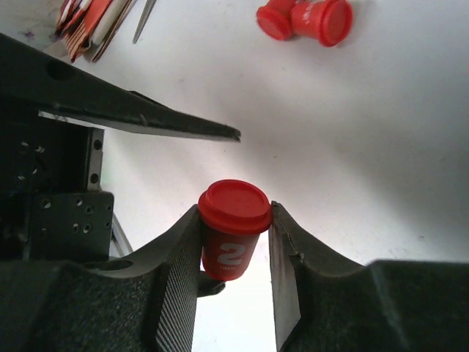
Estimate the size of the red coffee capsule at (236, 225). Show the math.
Real span ≈ 4.9 cm
Edge pixels: (233, 180), (240, 275)
Span in the image = sqrt((240 - 233)^2 + (275 - 180)^2) = 95 px
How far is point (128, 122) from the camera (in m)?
0.120
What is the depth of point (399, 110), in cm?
20.3
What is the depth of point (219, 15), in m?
0.304
